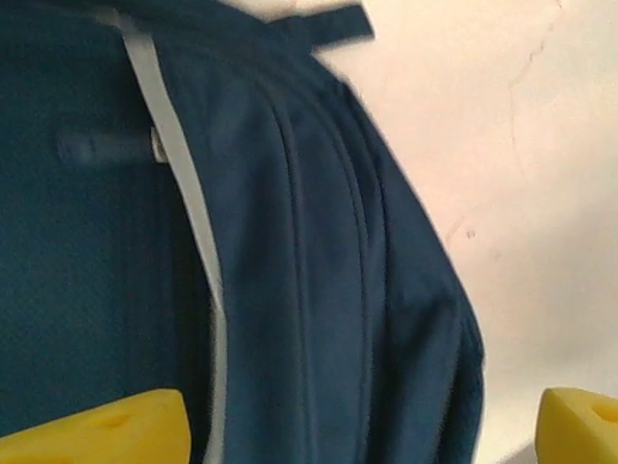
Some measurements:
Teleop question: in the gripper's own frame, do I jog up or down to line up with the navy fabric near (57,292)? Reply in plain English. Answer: The gripper should go down.
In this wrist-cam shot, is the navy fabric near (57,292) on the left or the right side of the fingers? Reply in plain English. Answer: Going by the photo, left.
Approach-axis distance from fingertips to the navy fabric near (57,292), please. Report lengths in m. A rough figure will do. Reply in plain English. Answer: 0.08 m or so.
